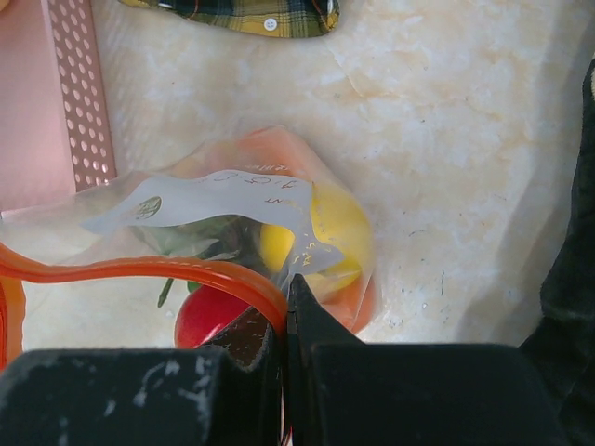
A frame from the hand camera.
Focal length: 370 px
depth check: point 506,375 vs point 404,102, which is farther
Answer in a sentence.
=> I'd go with point 404,102.
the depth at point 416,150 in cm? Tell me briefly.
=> 35.2 centimeters, roughly.
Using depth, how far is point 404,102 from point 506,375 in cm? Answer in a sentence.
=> The distance is about 35.6 centimeters.
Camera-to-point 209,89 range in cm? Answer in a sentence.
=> It's 36.0 centimeters away.
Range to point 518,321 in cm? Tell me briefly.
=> About 35.2 centimeters.
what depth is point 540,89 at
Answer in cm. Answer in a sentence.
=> That's 34.5 centimeters.
